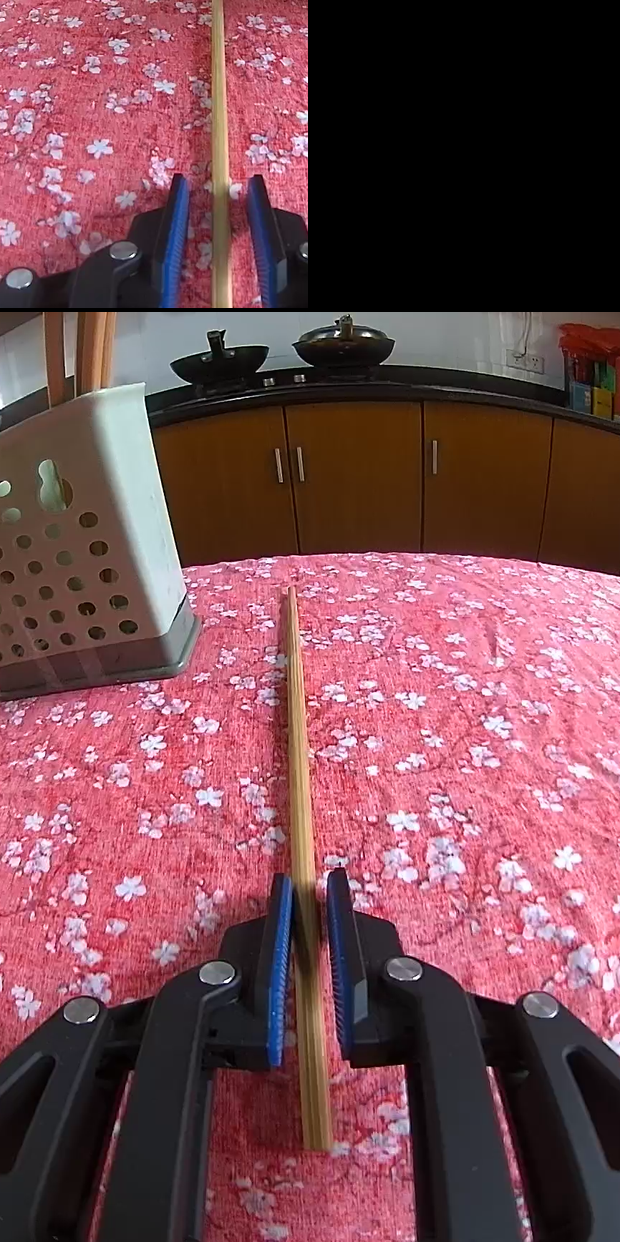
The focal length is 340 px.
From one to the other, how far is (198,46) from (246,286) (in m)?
0.12

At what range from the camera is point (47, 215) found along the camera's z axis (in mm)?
134

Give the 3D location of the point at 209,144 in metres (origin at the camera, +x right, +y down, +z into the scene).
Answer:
(0.023, -0.004, 0.142)

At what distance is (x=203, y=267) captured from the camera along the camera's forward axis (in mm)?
117

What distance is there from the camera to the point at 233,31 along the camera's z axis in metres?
0.18

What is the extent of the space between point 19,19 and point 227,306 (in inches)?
8.07

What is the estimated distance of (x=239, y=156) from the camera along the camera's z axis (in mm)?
138

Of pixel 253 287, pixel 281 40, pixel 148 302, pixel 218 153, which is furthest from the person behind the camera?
pixel 281 40

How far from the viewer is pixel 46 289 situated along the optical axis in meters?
0.08

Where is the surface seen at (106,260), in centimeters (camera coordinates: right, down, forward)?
(-1.2, 2.6, 8.0)

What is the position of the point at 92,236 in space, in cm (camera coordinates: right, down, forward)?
(-2.4, 3.1, 12.8)

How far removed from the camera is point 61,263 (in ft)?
0.41

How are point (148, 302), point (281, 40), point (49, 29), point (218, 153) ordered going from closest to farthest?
1. point (148, 302)
2. point (218, 153)
3. point (281, 40)
4. point (49, 29)

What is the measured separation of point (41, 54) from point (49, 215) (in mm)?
97

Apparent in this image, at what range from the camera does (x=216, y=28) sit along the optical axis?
0.574ft

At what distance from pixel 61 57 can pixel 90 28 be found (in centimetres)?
2.7

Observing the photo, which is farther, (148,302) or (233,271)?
(233,271)

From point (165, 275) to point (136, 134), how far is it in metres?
0.08

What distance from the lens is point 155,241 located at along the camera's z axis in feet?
0.29

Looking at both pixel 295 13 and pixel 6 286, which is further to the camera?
pixel 295 13

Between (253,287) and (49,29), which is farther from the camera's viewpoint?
(49,29)

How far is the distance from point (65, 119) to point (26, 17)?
0.10 metres

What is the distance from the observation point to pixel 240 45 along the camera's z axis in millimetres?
172
